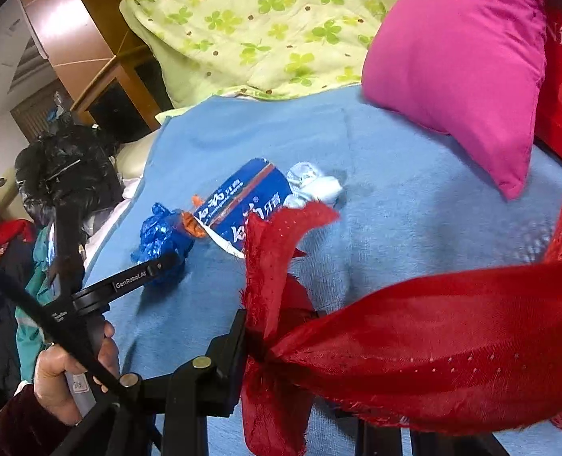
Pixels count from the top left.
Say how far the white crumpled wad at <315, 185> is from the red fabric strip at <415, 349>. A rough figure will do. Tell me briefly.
About 18 cm, straight-line.

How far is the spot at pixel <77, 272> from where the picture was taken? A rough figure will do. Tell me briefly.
About 15 cm.

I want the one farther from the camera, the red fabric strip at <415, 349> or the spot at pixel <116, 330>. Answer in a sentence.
The spot at pixel <116, 330> is more distant.

